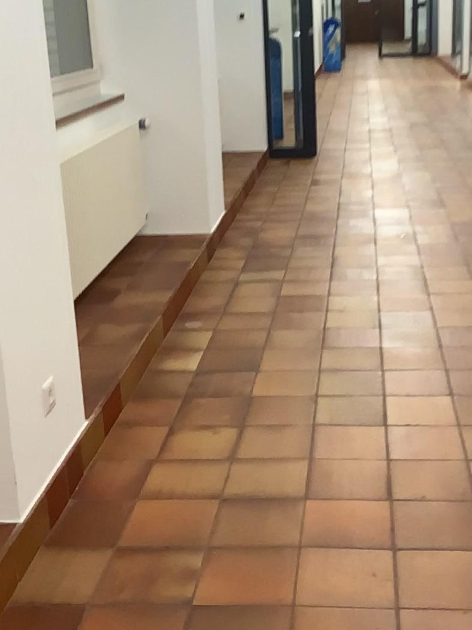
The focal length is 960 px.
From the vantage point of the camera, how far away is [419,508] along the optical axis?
2726mm

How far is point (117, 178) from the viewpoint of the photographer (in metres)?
4.75

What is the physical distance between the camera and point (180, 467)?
305cm

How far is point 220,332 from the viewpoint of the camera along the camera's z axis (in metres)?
4.19

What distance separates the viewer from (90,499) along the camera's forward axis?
2.88m

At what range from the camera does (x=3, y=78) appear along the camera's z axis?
242cm

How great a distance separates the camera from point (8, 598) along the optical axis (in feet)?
7.93

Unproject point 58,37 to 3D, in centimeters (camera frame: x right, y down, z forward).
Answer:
(-91, -141, 489)

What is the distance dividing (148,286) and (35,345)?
1883 millimetres

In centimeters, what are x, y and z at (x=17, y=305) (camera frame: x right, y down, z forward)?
(-58, -3, 259)

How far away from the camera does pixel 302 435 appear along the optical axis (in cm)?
322

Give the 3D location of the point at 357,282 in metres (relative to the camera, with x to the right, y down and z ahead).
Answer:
(0.60, -0.16, 4.75)

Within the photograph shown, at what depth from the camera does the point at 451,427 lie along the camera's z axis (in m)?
3.21
